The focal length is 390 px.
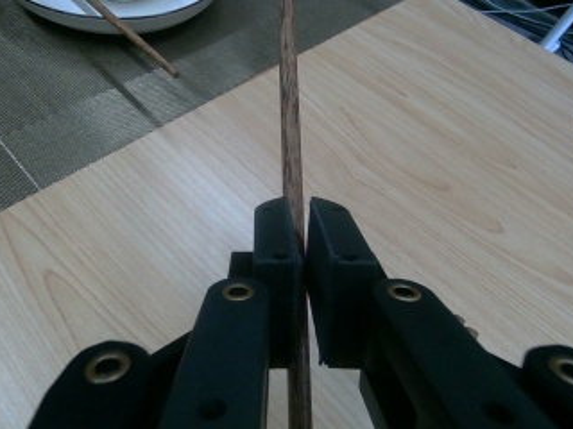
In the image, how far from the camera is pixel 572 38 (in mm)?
1711

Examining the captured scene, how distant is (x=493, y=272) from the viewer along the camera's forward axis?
0.243 metres

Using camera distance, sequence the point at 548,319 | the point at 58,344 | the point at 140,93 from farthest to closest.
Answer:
the point at 140,93
the point at 548,319
the point at 58,344

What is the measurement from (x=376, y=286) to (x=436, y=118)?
0.273 metres

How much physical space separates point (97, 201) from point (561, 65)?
1.436ft

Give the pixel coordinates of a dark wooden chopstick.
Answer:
(289, 117)

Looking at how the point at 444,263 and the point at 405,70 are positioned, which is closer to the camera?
the point at 444,263

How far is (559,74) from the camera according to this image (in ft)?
1.263

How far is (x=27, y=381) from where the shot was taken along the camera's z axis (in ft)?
0.531

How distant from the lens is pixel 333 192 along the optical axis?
254mm

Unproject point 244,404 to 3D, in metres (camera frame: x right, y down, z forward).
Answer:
(-0.005, 0.024, 0.049)

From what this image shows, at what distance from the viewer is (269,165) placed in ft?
0.837

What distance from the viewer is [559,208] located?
28.5cm

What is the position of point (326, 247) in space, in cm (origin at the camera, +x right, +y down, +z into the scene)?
(0.8, 0.7, 8.5)

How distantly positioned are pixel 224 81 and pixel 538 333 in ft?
0.851

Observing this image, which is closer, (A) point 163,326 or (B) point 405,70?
(A) point 163,326

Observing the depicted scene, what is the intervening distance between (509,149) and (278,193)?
19.2cm

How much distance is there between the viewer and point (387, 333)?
0.220 feet
